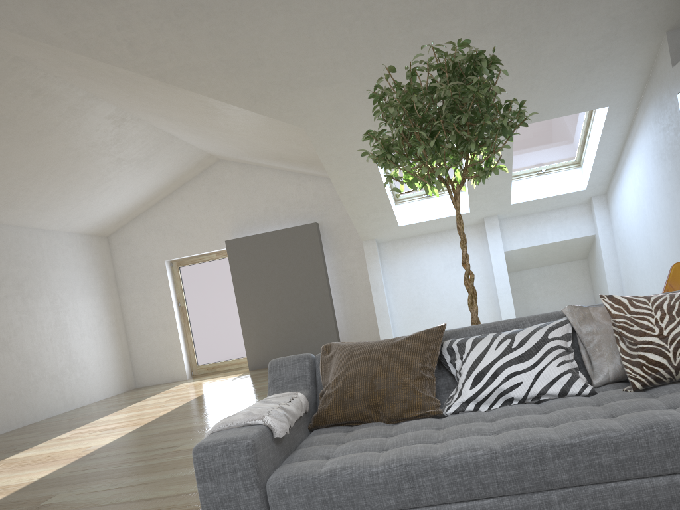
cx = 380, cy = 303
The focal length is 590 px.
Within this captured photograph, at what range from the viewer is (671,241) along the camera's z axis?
21.0 feet

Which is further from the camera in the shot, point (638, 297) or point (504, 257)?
point (504, 257)

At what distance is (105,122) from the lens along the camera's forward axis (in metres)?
7.30

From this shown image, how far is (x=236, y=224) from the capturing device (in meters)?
10.3

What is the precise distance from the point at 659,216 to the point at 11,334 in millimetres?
8336

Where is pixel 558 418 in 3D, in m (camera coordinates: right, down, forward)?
(0.55, 0.36, 1.84)

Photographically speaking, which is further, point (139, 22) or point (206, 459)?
point (139, 22)

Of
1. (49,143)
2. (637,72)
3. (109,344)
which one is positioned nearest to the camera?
(637,72)

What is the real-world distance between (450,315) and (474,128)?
21.3 feet

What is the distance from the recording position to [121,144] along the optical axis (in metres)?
7.98

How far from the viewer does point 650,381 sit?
1963mm

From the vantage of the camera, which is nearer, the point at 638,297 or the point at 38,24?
the point at 638,297

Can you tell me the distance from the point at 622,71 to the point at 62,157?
6698 millimetres

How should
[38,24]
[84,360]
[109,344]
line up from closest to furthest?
[38,24]
[84,360]
[109,344]

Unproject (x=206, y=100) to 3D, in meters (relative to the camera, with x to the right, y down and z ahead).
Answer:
(-1.73, -2.02, 5.85)

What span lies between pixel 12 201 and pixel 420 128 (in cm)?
705

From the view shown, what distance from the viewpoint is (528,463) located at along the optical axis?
64.9 inches

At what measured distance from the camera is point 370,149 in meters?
6.80

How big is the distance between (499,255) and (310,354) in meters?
6.53

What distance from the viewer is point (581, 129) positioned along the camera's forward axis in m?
7.59

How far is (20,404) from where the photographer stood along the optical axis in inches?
310

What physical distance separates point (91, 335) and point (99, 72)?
532 centimetres

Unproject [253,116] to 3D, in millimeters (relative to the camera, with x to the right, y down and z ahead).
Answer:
(-1336, -1963, 6176)
